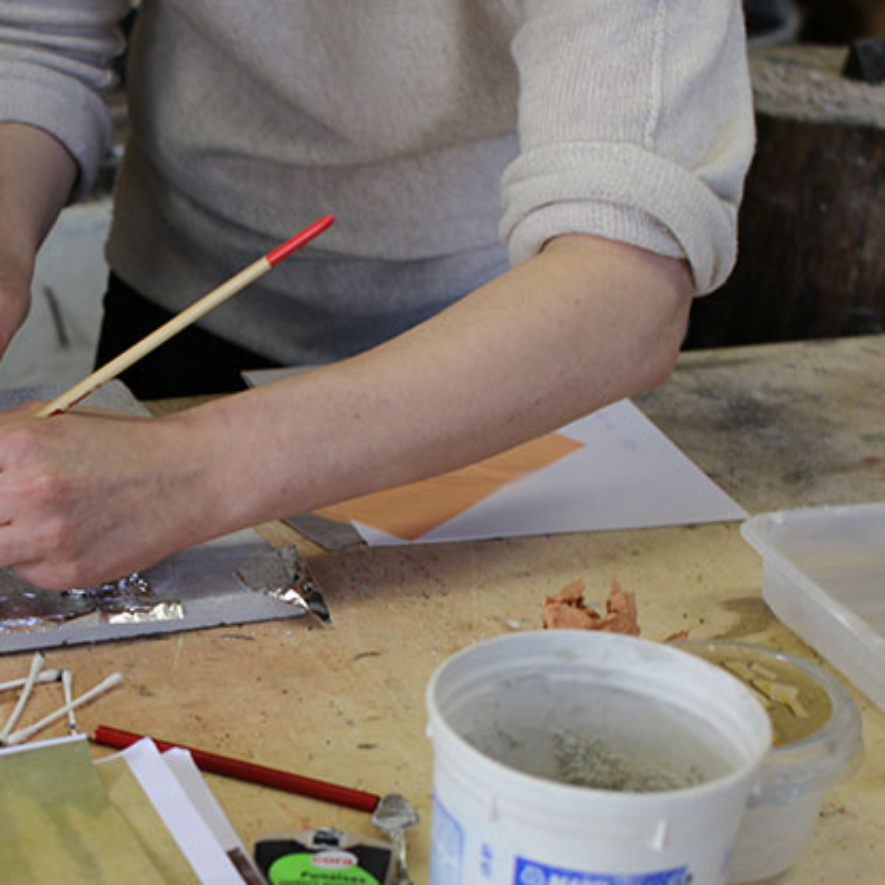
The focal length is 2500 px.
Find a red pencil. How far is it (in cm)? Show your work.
Pixel: (247, 771)
Opposite edges: (94, 730), (375, 805)
Size in pixels = √((375 - 94)² + (805 - 730)²) = 291 px
True size ≈ 12.0 cm
Distance from the camera = focal length · true size / size in pixels = 2500 · 12.0 / 291 = 103.1 cm
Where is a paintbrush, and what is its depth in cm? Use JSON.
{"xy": [105, 375], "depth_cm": 116.7}
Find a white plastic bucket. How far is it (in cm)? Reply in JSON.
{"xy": [583, 830], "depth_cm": 85.6}
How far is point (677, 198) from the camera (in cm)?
112.1
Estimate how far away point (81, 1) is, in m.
1.434
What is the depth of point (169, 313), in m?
1.570
